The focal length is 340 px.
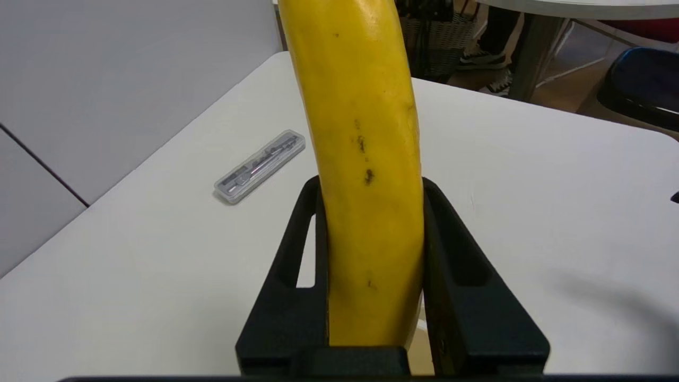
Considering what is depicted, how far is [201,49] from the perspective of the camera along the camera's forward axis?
48.8 centimetres

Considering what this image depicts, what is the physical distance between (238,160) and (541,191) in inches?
14.41

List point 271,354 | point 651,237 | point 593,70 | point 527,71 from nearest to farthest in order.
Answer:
point 271,354 → point 651,237 → point 527,71 → point 593,70

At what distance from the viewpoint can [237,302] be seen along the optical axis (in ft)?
1.066

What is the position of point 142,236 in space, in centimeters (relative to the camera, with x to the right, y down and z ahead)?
(-22.3, 4.9, 38.6)

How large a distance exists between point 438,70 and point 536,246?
56.94 inches

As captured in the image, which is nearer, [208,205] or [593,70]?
[208,205]

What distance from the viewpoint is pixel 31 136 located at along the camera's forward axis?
0.348 meters

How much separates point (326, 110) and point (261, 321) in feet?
0.177

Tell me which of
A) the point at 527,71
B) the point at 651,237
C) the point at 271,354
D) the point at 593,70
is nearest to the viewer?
the point at 271,354

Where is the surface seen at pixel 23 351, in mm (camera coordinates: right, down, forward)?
(-293, 147, 315)

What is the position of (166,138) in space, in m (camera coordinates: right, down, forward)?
(-0.248, -0.078, 0.489)

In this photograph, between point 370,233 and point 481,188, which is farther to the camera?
point 481,188

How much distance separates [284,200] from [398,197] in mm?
316

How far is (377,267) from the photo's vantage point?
0.321ft

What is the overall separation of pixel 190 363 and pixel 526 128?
1.516 feet

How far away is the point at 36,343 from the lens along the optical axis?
1.047 feet

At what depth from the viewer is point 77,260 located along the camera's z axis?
0.373 m

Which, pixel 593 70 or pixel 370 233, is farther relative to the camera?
pixel 593 70

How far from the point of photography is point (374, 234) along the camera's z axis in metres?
0.096

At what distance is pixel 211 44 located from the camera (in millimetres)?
502

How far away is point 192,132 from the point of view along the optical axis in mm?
499

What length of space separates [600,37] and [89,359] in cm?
262.1
